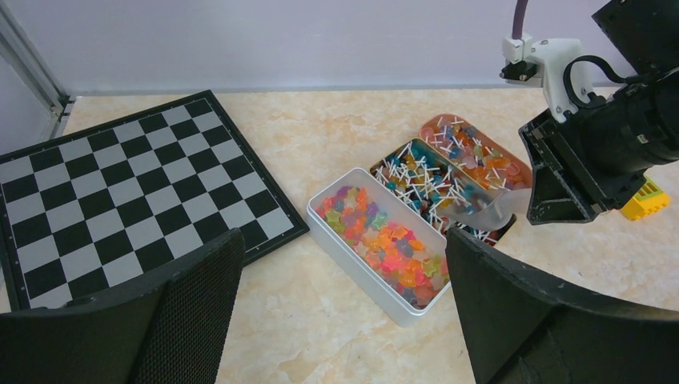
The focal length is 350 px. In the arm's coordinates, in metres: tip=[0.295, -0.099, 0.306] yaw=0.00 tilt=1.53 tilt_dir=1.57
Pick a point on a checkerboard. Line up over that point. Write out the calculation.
Checkerboard: pixel (128, 191)
Going straight down, the gripper lands at: (315, 371)
Offset right in the picture: about -0.260 m
Offset up in the picture: about 0.202 m
Picture right, in the arm's axes = (cos(yaw), sin(yaw)) = (cos(0.00), sin(0.00)) = (1.000, 0.000)
Picture up, in the arm's axes = (-sin(yaw), cos(yaw)) = (0.000, 1.000)
Move = offset right * picture right + offset up * picture up = -0.260 * (1.000, 0.000) + 0.202 * (0.000, 1.000) = (-0.260, 0.202) m
Target = tip + move = (0.295, -0.099) + (-0.260, 0.202) = (0.035, 0.103) m
Length of the move = sqrt((-0.260)^2 + 0.202^2) = 0.329 m
Already lined up (within 0.02 m)? 0.329 >= 0.02, so no
